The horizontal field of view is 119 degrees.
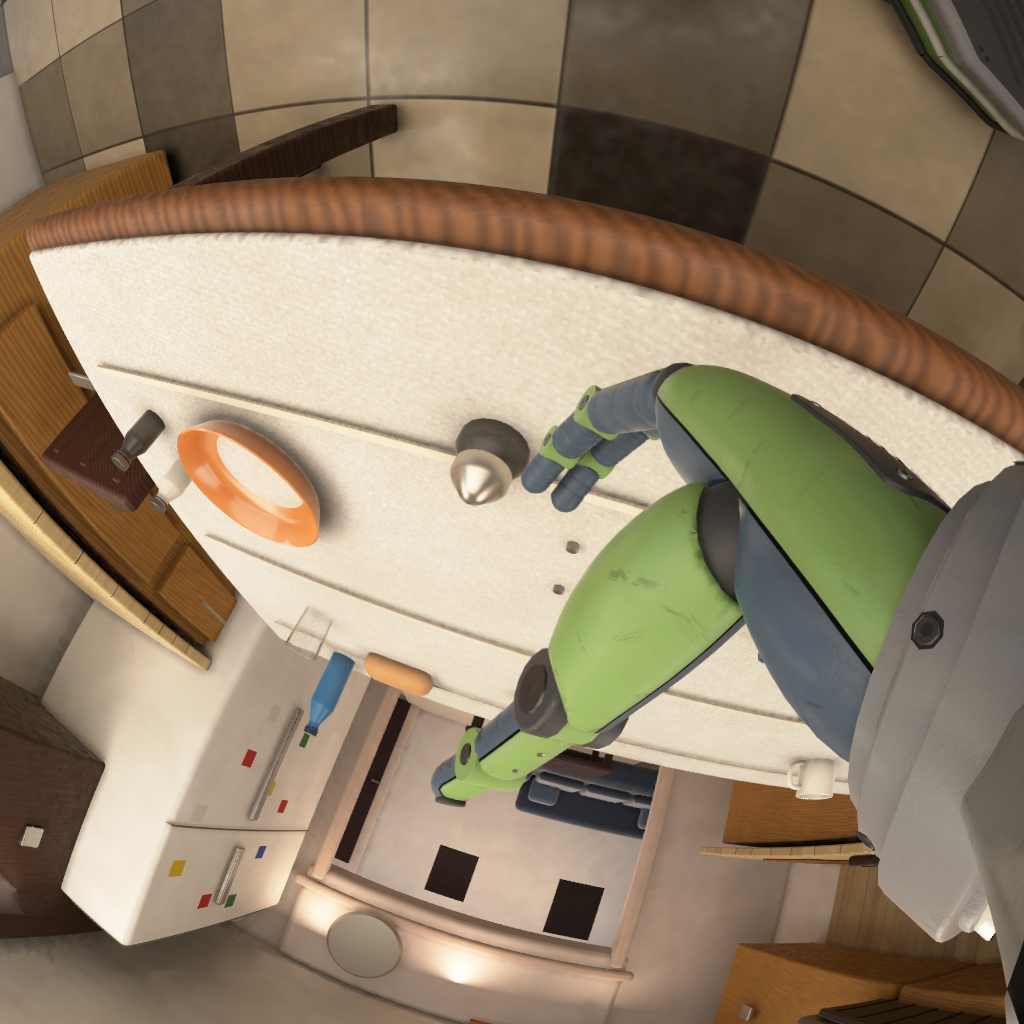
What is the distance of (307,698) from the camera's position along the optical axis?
2.474 metres

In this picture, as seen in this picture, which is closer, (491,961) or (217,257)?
(217,257)

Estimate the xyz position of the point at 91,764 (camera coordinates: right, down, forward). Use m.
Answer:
(-1.734, 1.041, 1.311)

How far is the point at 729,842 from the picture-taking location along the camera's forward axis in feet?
8.315

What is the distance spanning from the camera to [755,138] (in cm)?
65.3

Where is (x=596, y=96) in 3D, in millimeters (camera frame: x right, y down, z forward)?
(159, -784, 688)

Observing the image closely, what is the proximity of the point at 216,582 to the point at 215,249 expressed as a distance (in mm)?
1836

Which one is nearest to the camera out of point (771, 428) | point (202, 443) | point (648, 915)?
point (771, 428)

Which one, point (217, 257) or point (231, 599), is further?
point (231, 599)

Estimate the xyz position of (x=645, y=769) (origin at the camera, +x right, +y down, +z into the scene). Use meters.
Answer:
(1.240, 2.391, 4.034)

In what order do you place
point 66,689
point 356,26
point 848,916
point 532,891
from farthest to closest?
point 532,891 > point 848,916 > point 66,689 > point 356,26

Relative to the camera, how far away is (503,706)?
0.989 m

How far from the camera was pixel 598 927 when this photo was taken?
13.468ft

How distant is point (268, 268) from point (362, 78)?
900 mm

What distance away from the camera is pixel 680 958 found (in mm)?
2471

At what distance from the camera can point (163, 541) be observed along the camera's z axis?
1.396 metres

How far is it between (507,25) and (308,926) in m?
4.507

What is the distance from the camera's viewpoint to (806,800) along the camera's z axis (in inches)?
77.70

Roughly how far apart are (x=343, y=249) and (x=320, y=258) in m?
0.021

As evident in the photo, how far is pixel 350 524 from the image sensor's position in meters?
0.539

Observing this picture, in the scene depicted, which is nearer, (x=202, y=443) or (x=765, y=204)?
(x=202, y=443)

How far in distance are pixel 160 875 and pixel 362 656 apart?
1608 millimetres

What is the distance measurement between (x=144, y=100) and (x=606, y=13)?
1288mm
